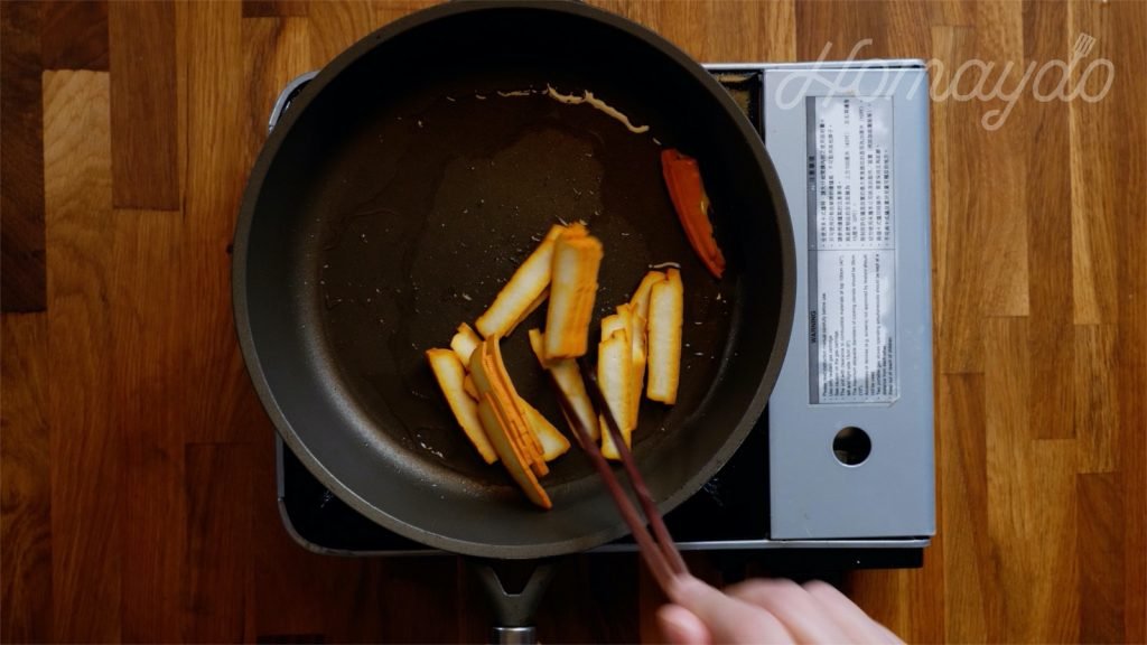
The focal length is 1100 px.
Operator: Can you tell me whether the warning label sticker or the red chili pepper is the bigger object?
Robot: The warning label sticker
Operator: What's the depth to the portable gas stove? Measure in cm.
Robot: 56.5 centimeters
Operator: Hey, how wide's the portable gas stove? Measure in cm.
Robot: 37.8 centimeters
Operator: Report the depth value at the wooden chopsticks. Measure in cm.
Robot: 50.1 centimeters
